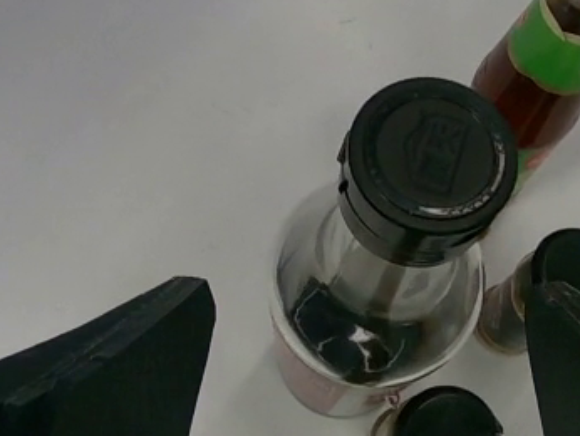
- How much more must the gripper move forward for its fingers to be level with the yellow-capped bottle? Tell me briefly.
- 13.0 centimetres.
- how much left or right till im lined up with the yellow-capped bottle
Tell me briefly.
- For the yellow-capped bottle: 6.5 centimetres right.
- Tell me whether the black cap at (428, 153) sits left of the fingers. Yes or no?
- no
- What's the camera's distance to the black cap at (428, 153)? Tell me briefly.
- Its depth is about 11.4 centimetres.
